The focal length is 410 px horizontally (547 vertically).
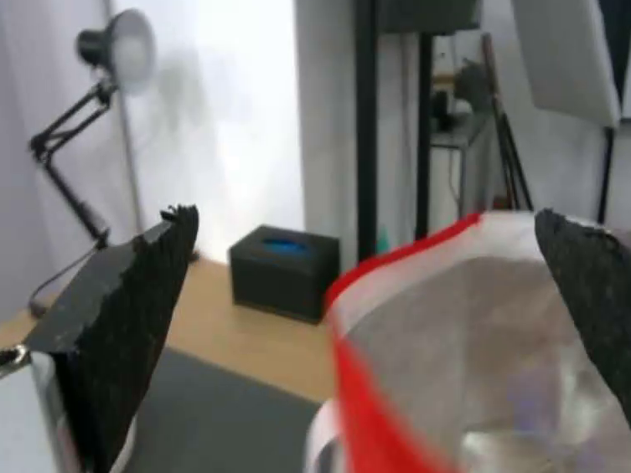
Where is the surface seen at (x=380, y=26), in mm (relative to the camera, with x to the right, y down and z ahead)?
(134, -328, 833)

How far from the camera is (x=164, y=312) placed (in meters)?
0.107

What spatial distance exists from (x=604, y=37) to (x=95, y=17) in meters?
1.553

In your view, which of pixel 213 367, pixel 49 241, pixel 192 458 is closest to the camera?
pixel 192 458

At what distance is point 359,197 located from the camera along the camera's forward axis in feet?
3.172

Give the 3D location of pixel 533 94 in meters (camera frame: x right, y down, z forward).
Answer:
(1.026, -0.503, 1.860)

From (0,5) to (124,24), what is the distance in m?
0.649

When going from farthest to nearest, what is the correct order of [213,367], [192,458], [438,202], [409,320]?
1. [438,202]
2. [213,367]
3. [192,458]
4. [409,320]

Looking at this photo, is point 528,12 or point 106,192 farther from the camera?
point 528,12

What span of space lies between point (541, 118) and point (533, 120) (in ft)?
0.175

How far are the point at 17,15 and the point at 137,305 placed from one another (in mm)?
1385

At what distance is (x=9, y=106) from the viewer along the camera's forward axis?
120.1 centimetres

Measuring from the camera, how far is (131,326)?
0.092 meters

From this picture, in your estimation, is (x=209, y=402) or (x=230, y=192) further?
(x=230, y=192)

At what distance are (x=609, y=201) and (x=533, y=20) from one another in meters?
1.747

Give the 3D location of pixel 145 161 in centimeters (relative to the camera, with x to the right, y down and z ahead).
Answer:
(-45.5, -15.2, 111.0)

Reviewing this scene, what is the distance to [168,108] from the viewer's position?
1.020 metres

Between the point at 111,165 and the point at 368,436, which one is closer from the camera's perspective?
the point at 368,436

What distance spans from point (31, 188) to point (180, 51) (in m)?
0.679

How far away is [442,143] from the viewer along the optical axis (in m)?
1.788

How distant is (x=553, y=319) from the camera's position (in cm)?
33.8

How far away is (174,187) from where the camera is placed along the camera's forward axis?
3.540 feet

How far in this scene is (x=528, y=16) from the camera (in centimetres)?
158.2
